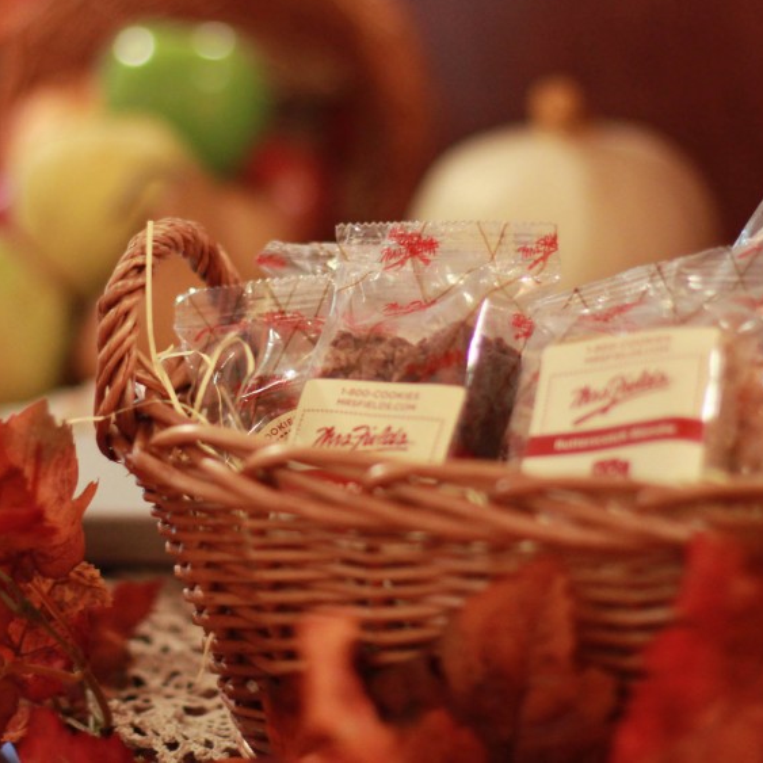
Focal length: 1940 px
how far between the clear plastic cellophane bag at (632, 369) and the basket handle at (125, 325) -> roughly 0.134 m
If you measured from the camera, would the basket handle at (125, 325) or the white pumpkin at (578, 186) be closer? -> The basket handle, I think.
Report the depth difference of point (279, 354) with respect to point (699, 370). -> Just about 0.073 m.
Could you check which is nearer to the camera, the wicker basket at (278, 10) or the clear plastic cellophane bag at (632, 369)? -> The nearer one is the clear plastic cellophane bag.
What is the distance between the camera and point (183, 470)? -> Looks like 0.502 m.
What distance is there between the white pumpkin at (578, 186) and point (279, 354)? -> About 0.377 m.
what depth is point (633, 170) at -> Maybe 0.898 m.
